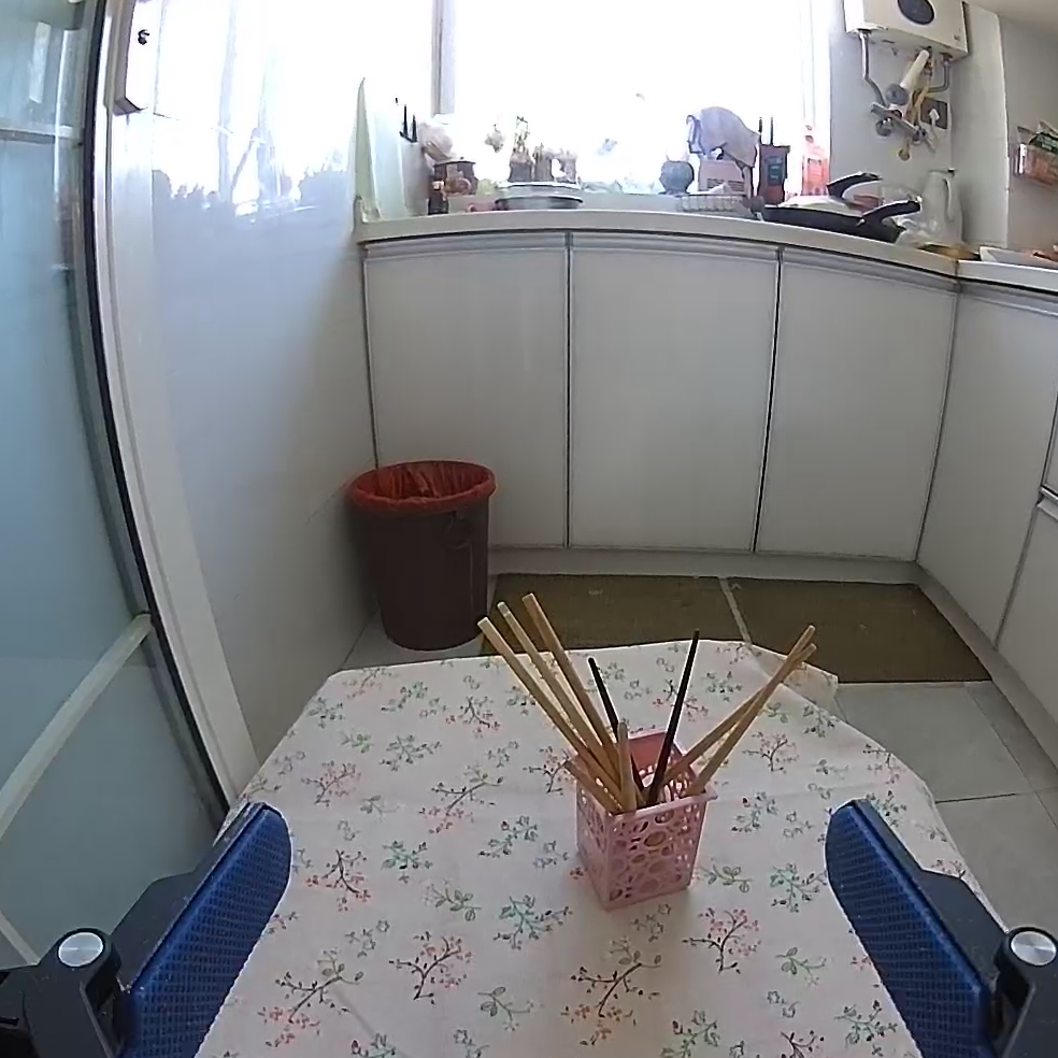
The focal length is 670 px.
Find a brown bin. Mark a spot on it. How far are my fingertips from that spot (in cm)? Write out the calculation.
Where the fingertips would meet: pixel (560, 800), depth ≈ 13.1 cm
Brown bin: pixel (420, 517), depth ≈ 107.3 cm
Ahead = object depth − fingertip depth = 107.3 − 13.1 = 94.2 cm
Right of the fingertips ≈ -23.3 cm
Down from the fingertips ≈ -21.6 cm
Total distance = √(ahead² + right² + down²) = √(94.2² + (-23.3)² + (-21.6)²) = 99.4 cm
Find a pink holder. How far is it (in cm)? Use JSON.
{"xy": [642, 853], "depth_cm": 42.4}
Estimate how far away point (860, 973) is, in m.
0.38
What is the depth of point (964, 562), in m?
1.17
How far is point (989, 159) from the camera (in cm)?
112.2
